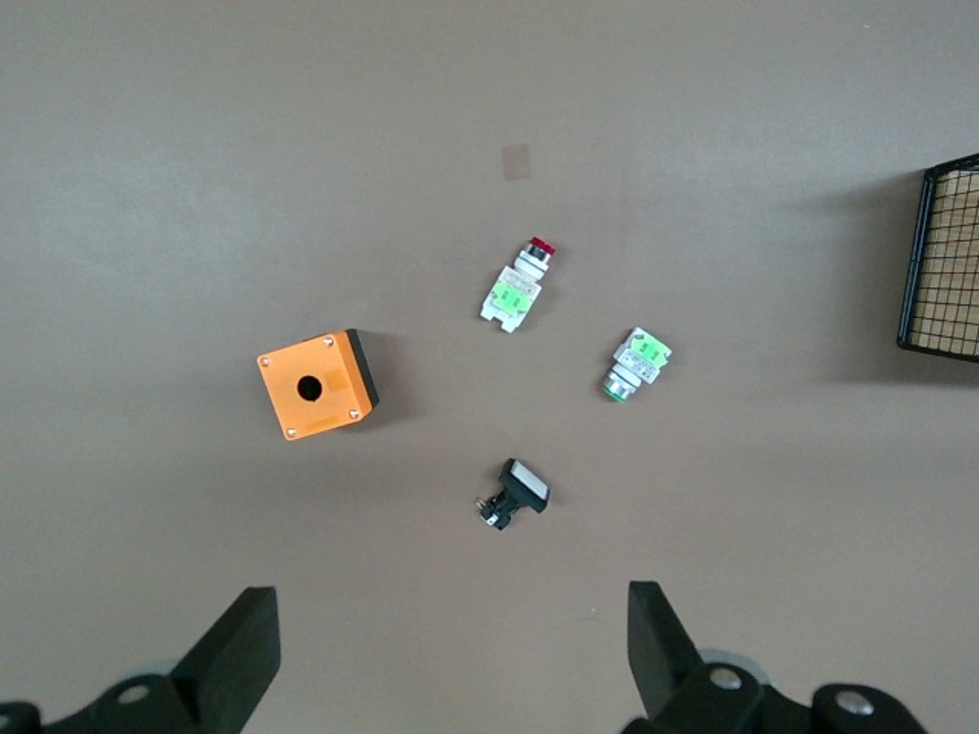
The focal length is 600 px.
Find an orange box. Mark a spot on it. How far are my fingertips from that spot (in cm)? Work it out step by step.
Where the fingertips would meet: pixel (457, 597), depth ≈ 16.4 cm
Orange box: pixel (317, 378), depth ≈ 49.2 cm
Ahead = object depth - fingertip depth = 49.2 - 16.4 = 32.8 cm
Right of the fingertips ≈ -13.7 cm
Down from the fingertips ≈ -5.8 cm
Straight-line distance = √(ahead² + right² + down²) = √(32.8² + (-13.7)² + (-5.8)²) = 36.0 cm
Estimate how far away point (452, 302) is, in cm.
54.0
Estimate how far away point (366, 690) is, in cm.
61.5
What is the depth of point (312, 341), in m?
0.488
